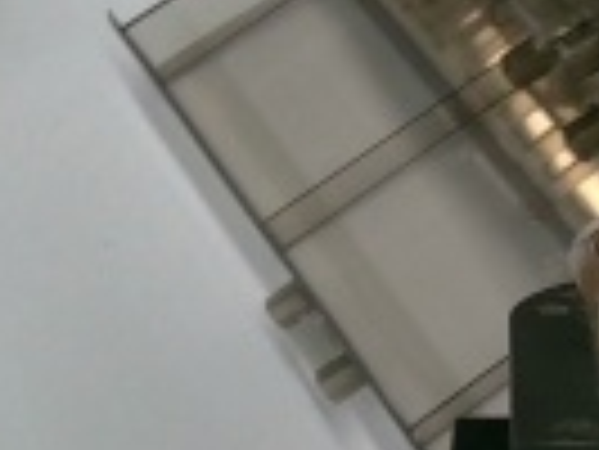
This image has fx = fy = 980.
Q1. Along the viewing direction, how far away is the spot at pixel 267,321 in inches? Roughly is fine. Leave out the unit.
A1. 11

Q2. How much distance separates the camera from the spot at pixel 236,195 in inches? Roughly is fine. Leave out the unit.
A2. 12

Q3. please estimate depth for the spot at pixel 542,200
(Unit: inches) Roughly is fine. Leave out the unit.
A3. 11

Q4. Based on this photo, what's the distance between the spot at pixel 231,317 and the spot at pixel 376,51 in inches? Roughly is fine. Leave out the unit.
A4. 4

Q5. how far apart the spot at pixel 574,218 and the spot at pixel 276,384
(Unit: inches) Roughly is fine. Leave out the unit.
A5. 4

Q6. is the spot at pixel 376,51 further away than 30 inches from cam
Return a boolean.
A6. false

